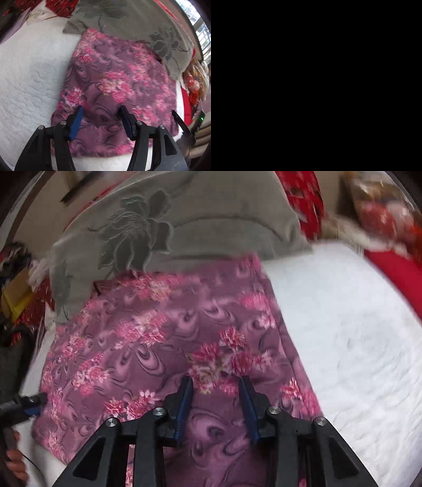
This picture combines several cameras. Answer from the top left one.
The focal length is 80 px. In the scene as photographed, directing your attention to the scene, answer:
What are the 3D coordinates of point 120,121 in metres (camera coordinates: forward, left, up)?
(0.109, -0.026, -0.053)

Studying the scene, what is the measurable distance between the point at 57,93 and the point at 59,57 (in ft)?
0.236

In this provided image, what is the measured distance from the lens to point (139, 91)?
0.142 meters

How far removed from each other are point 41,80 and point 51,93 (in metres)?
0.031

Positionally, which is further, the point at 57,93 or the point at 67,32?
the point at 67,32

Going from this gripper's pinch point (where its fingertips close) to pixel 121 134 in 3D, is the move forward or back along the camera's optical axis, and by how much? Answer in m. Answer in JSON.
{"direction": "back", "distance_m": 0.027}

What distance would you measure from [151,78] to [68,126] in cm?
19.5

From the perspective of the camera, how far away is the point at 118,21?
0.573ft

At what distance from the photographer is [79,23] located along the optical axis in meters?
0.176

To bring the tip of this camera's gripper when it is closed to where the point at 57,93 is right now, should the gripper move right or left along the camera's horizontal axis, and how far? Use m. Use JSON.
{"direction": "left", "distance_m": 0.069}

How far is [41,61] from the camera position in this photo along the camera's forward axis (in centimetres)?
11.7

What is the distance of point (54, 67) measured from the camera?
0.124m

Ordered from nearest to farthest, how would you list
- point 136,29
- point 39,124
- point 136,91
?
point 39,124 → point 136,91 → point 136,29

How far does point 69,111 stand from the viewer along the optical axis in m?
0.099

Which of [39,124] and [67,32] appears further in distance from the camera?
[67,32]

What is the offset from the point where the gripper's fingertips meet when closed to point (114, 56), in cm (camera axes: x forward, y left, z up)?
(2.1, -2.3, 9.3)

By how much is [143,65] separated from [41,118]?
231mm

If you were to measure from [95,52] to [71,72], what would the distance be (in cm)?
5.7

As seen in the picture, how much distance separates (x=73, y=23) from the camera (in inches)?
6.94

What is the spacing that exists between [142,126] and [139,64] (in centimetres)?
15.0

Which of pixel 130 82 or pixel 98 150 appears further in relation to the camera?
pixel 130 82

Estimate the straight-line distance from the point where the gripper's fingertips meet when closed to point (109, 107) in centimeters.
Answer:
2.4

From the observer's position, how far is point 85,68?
0.119 m

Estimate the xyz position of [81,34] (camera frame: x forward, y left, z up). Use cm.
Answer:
(18.6, 5.9, 14.1)

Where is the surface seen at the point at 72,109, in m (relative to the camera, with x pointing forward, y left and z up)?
(0.102, 0.040, -0.031)

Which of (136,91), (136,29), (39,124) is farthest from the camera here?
(136,29)

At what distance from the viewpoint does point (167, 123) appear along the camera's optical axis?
0.147 m
